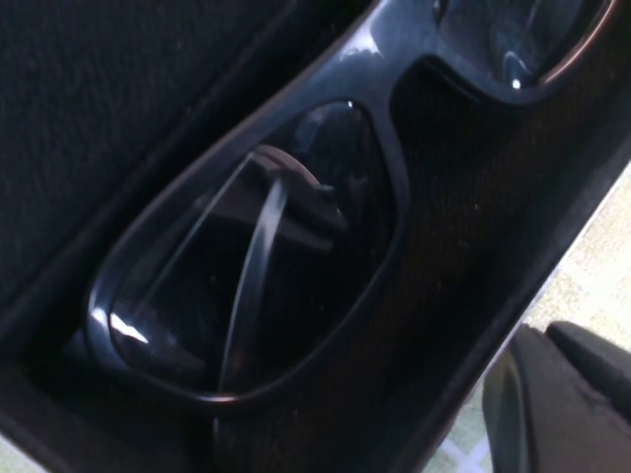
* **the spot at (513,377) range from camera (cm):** 9
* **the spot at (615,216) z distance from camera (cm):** 15
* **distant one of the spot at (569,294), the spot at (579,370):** spot at (569,294)
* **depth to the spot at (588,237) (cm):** 14
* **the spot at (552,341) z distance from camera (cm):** 10
